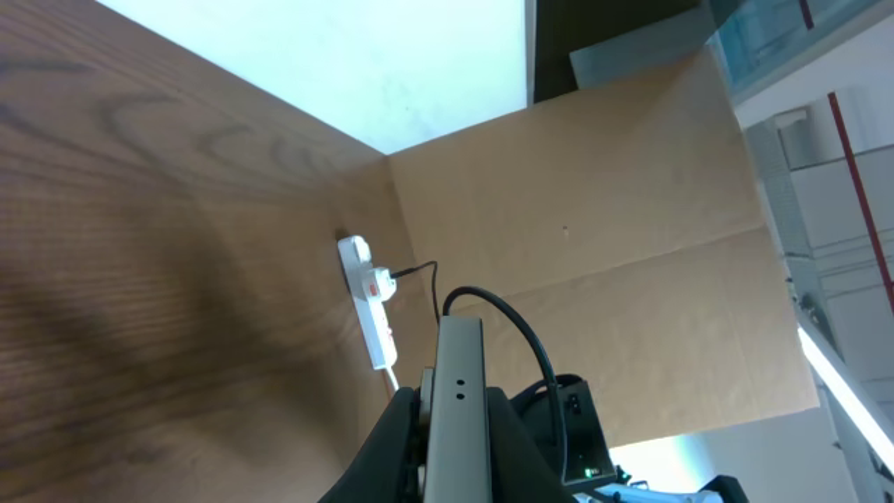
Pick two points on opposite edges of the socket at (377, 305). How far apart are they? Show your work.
Actual size ≈ 20.5 cm
Edges: (356, 236), (395, 361)
Size in the image = √((395 − 356)² + (361 − 236)²) = 131 px
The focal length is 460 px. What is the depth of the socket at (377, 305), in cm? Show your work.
Distance = focal length × actual size ÷ size in the image = 460 × 20.5 ÷ 131 = 72.0 cm
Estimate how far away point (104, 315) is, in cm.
29.4
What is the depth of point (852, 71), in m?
1.994
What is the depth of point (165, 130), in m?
0.397
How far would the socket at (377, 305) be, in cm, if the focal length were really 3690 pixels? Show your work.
Distance = focal length × actual size ÷ size in the image = 3690 × 20.5 ÷ 131 = 577.4 cm
